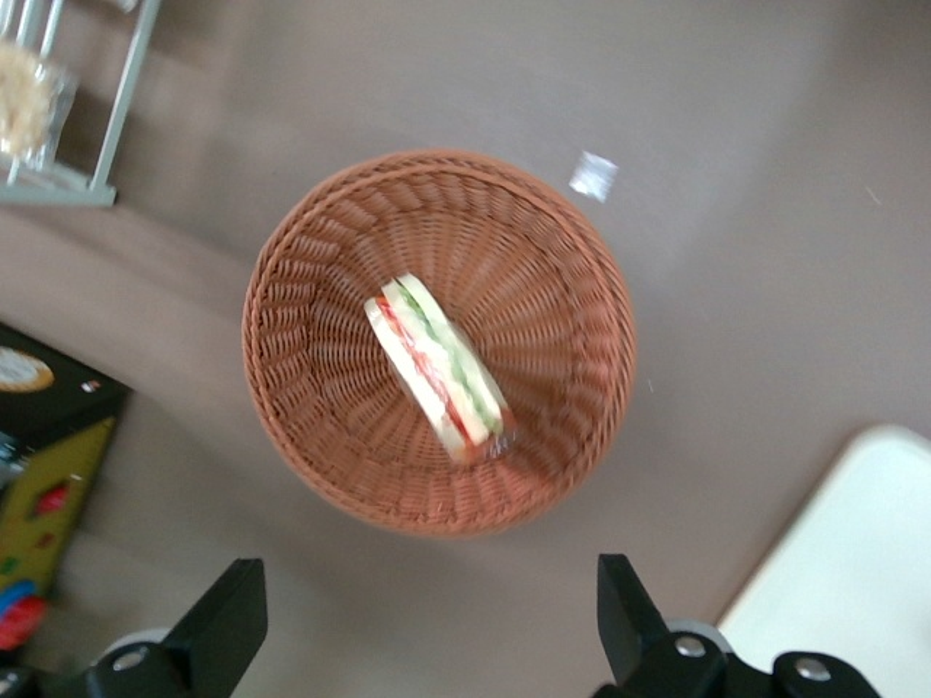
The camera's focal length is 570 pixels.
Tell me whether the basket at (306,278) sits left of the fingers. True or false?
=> True.
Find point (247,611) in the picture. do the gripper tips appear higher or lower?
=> In the picture, the gripper tips appear higher than point (247,611).
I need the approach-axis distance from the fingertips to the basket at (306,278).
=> That'd be 29.5 cm.
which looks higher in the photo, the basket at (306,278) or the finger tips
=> The basket at (306,278) is higher in the photo.
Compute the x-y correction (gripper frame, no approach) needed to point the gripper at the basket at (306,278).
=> You'd move 11.5 cm to the left and 6.7 cm up.
